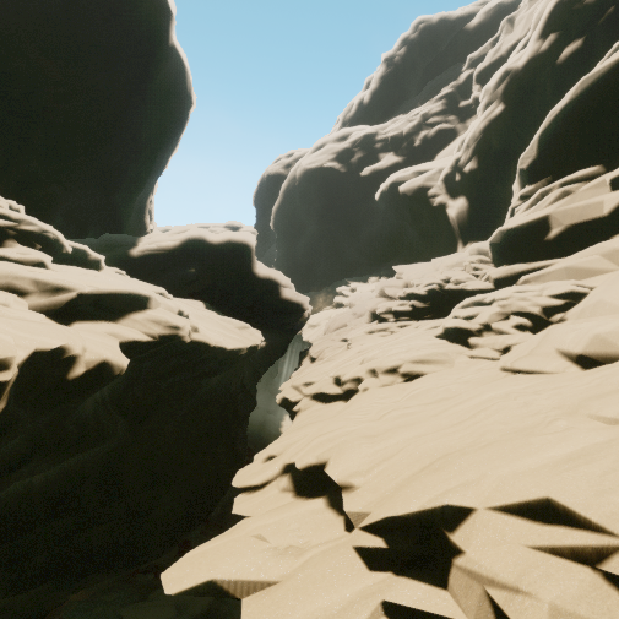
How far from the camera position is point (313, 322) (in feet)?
137

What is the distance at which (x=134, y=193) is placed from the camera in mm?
37468

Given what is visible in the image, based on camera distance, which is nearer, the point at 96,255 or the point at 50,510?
the point at 50,510

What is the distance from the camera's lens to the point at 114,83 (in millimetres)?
31175

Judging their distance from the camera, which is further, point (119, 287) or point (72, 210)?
point (72, 210)

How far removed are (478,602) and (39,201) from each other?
111ft

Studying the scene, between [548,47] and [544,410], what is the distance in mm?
37773

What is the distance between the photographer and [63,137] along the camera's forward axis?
100 feet

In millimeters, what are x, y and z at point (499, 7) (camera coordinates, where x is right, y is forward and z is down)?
(33121, 65766, -52131)

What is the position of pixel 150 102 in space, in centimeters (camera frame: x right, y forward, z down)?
(-1282, 3344, -1692)

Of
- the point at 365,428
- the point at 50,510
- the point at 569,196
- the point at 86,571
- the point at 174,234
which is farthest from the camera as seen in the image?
the point at 174,234

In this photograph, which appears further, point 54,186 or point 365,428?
point 54,186

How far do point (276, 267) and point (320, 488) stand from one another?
2950 inches

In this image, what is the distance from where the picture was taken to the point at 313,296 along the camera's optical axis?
55.8 metres

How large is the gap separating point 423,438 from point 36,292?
8.72 metres

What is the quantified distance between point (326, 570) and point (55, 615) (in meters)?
16.8

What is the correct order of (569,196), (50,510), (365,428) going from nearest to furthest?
(365,428) → (50,510) → (569,196)

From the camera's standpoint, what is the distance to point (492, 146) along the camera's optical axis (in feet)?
118

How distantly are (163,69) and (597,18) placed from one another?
33.2 meters

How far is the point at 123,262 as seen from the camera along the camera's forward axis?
78.3ft

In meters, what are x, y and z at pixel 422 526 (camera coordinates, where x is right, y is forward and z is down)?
(1.14, 3.82, 2.17)

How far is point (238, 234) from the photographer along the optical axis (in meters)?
22.9

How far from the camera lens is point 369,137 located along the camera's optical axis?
212 ft
